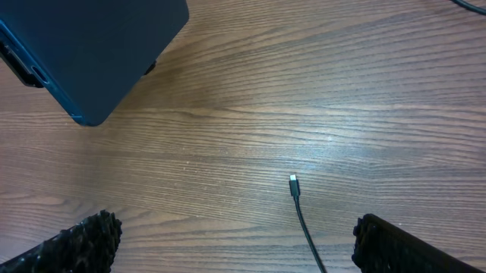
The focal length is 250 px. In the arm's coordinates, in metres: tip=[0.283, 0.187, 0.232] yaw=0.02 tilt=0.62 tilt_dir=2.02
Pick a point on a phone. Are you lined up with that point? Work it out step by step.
Phone: pixel (81, 46)
Where the gripper would land, going straight down: (293, 185)
Error right in the image ≈ -0.085 m
Error up in the image ≈ 0.084 m
Image right, in the arm's axes = (cos(yaw), sin(yaw)) = (cos(0.02), sin(0.02)) = (1.000, 0.020)
Image up, in the arm's axes = (-sin(yaw), cos(yaw)) = (-0.020, 1.000)
Move = error right × image right + error up × image up = -0.085 × (1.000, 0.020) + 0.084 × (-0.020, 1.000) = (-0.087, 0.082) m
Goal = tip + move = (0.283, 0.187) + (-0.087, 0.082) = (0.196, 0.269) m
Distance to move = √((-0.087)² + 0.082²) = 0.120 m
Lined up (within 0.02 m)? 0.120 ≥ 0.02, so no
